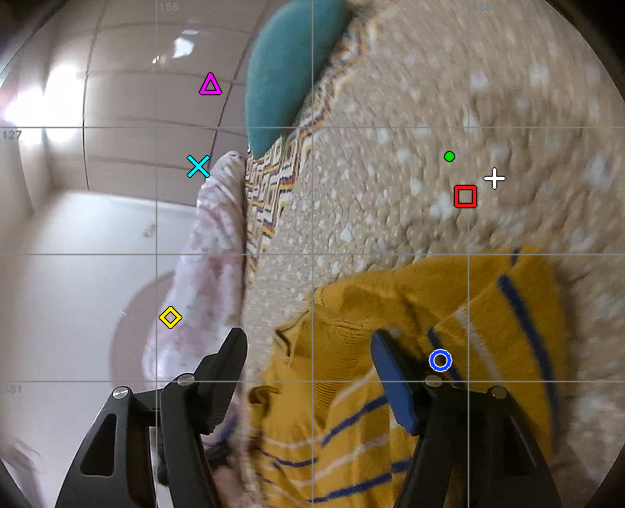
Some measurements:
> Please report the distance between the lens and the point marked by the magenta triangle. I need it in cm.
Approximately 124.1 centimetres
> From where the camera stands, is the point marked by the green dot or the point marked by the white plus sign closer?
The point marked by the white plus sign
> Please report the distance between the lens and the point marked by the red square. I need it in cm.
Approximately 11.7 centimetres
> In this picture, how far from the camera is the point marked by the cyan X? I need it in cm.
Approximately 180.6 centimetres
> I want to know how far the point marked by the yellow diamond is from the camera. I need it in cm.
Approximately 58.9 centimetres
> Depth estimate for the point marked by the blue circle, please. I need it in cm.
Approximately 9.4 centimetres
